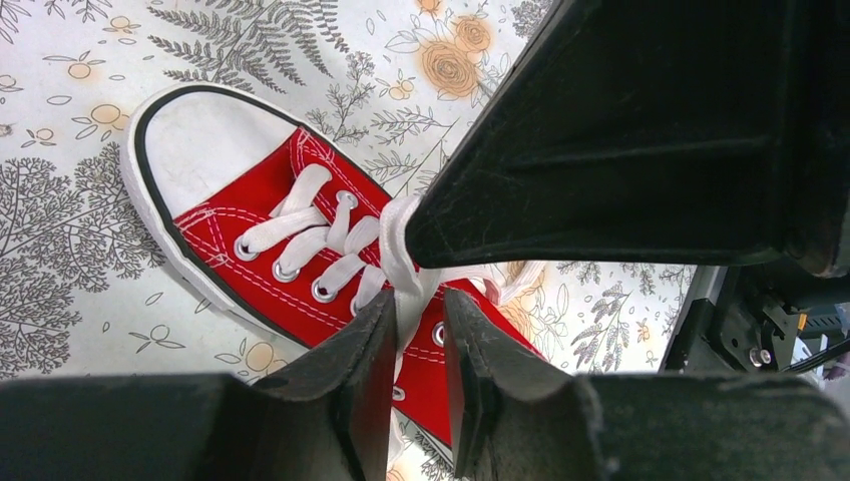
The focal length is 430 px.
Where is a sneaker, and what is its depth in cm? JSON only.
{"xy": [276, 224], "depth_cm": 16.0}
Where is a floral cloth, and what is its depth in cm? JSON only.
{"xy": [385, 69], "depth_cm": 26.7}
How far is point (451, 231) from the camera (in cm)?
10.7
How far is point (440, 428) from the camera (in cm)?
17.8
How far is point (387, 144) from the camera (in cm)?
25.2
